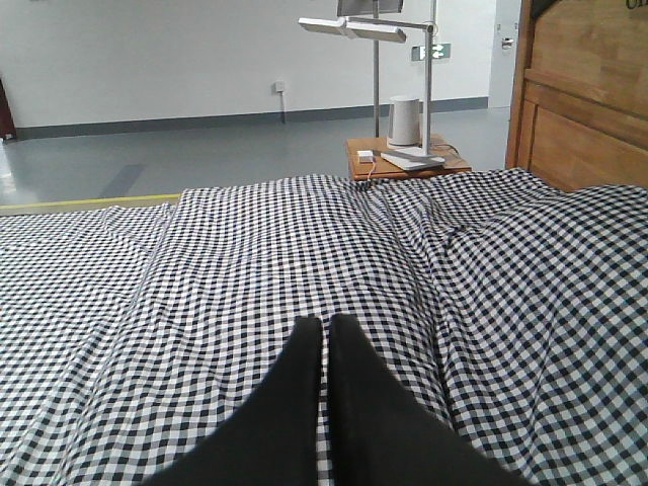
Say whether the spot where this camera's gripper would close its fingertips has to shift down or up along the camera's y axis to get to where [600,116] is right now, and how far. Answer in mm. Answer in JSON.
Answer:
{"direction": "up", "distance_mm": 264}

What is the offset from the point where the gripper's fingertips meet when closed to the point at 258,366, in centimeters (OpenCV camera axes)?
(-8.9, 16.4, 56.9)

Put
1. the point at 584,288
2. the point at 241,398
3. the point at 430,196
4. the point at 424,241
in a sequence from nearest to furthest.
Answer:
the point at 241,398, the point at 584,288, the point at 424,241, the point at 430,196

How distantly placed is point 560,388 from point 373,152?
132.8 centimetres

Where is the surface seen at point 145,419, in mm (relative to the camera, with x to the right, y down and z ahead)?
(-215, 235, 608)

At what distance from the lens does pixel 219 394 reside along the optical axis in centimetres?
63.7

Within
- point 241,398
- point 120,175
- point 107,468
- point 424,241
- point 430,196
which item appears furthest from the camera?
point 120,175

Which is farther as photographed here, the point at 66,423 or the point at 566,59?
the point at 566,59

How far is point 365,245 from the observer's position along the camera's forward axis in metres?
0.993

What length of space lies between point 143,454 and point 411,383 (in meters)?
0.325

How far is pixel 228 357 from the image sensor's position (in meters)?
0.719

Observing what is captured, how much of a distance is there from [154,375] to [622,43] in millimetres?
1032

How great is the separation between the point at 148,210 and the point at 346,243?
0.753 metres

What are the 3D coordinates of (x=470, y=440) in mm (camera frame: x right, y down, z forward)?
(183, 269, 628)

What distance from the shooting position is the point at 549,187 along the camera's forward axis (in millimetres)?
1313

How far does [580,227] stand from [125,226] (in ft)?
3.640

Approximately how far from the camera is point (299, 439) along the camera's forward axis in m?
0.067

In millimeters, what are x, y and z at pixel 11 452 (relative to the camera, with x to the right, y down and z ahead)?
(-419, 305, 674)

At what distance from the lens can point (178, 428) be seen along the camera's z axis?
0.591 meters

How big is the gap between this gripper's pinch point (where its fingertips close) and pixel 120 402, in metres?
0.613

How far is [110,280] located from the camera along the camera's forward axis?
1091 mm

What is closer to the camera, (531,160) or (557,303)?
(557,303)

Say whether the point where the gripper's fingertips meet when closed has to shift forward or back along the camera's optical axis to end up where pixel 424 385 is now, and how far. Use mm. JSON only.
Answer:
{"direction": "forward", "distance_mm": 517}

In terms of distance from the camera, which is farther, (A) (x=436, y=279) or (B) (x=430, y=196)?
(B) (x=430, y=196)

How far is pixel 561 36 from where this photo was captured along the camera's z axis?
1.206 meters

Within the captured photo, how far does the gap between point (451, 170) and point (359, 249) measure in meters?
0.821

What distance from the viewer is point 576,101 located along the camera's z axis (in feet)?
3.850
